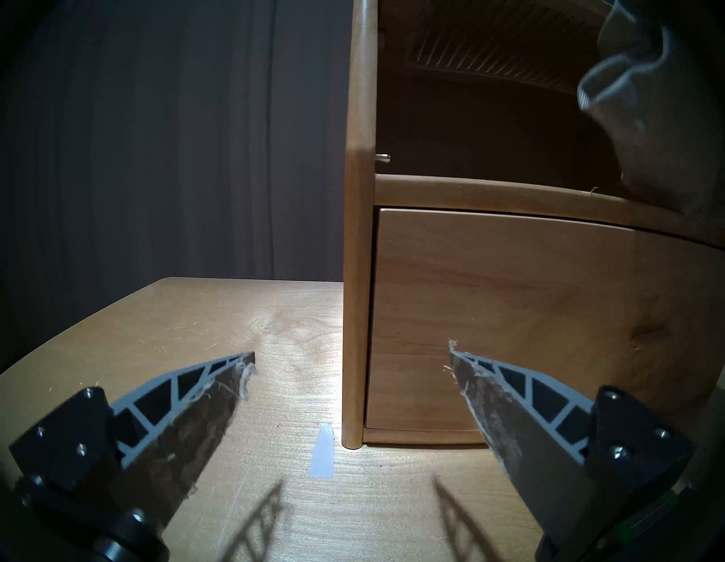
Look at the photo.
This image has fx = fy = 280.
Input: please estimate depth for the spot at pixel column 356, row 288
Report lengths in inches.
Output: 5.7 in
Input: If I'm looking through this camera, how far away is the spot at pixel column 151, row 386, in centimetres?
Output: 6.7 cm
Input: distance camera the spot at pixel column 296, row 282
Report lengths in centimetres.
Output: 52.5 cm
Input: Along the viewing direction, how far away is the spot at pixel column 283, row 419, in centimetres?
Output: 20.7 cm
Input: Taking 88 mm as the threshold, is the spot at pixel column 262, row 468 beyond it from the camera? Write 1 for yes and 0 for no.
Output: 1
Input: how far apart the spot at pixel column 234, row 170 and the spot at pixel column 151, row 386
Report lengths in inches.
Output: 31.8 in
